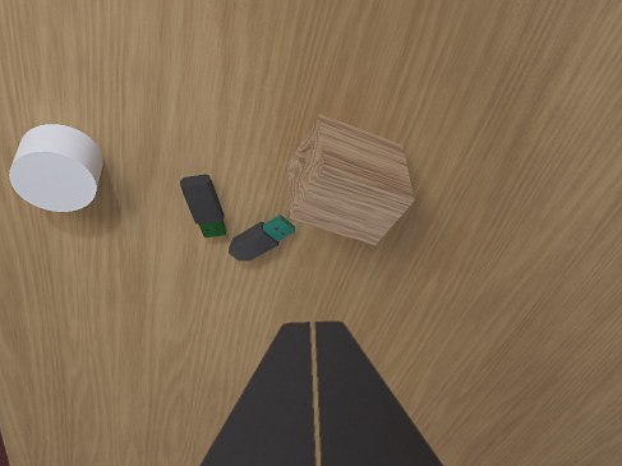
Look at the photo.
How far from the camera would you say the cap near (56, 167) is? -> Depth: 0.292 metres.
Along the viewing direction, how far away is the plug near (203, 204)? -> Depth: 0.331 metres.
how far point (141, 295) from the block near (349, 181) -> Roughly 0.174 metres.
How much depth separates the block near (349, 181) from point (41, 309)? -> It's 0.120 metres farther away.
